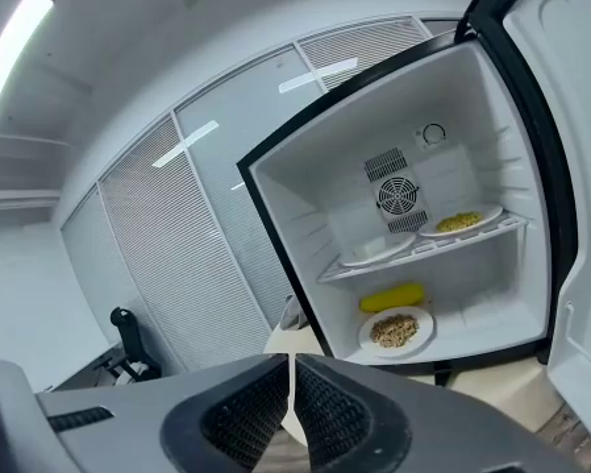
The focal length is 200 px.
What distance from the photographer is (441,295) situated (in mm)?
372

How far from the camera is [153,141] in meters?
1.42

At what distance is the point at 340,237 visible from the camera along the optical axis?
1.624ft

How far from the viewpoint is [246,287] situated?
1.41m

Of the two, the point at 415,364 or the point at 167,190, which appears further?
the point at 167,190

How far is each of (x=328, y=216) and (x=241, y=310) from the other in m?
1.24

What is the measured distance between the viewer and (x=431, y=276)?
395 millimetres

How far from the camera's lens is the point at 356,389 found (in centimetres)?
5.7

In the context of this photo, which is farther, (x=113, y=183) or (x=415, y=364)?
(x=113, y=183)

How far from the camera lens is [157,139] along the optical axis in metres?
1.42

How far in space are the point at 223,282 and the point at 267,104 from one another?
1.35 metres

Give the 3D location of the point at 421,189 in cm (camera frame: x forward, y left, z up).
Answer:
(38.3, -26.8, 10.6)

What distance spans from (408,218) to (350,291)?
0.724ft

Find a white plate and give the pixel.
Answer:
(378, 248)

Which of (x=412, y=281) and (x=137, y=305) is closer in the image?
(x=412, y=281)

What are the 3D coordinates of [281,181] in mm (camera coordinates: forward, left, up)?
(379, 28, 107)

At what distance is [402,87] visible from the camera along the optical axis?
0.22m

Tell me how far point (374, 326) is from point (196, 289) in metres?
1.48
